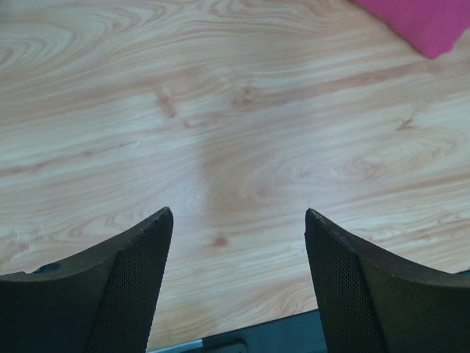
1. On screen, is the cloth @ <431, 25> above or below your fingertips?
above
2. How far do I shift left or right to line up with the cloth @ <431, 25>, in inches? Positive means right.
+8.7
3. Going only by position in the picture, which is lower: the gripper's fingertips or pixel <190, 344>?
pixel <190, 344>
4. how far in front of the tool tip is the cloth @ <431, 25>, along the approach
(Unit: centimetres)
26.7
